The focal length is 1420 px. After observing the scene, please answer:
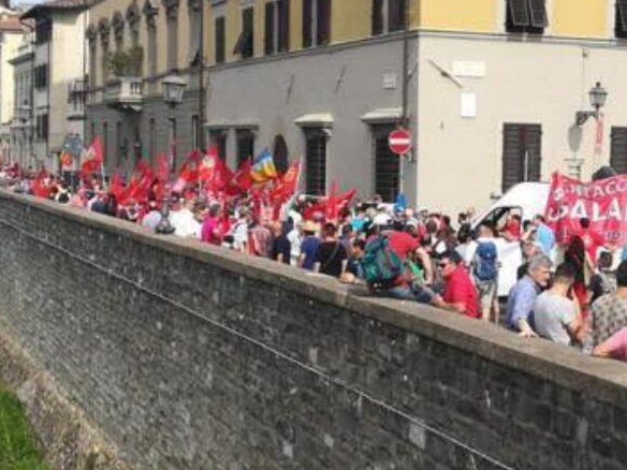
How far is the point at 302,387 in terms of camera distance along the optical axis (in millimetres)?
10791

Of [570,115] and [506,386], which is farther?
[570,115]

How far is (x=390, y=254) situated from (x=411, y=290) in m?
1.16

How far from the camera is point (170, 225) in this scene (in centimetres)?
2003

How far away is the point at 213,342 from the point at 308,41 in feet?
71.1

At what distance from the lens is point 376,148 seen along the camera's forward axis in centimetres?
3003

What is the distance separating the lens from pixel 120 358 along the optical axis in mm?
17682

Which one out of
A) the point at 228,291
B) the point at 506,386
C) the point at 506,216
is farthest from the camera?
the point at 506,216

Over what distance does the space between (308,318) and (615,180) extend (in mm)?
8231

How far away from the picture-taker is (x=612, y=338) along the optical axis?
9012mm

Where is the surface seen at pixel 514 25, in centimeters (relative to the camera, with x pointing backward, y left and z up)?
(-2853, -407, 425)

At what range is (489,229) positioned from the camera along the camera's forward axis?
2053cm

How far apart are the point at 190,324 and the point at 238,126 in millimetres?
24996

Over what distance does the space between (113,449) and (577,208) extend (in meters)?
6.54

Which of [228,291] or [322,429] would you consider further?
[228,291]

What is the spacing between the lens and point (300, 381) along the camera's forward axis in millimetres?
10839

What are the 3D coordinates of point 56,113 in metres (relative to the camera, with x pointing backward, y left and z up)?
(-74.54, 13.24, 6.31)

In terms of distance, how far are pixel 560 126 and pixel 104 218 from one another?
12481 millimetres

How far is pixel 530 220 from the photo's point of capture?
72.9ft

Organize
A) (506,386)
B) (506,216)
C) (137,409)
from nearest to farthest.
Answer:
(506,386), (137,409), (506,216)

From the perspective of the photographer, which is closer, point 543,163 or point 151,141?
point 543,163

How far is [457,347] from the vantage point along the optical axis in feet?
25.9

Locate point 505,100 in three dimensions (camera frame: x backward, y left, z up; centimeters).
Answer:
(-2846, -386, 272)
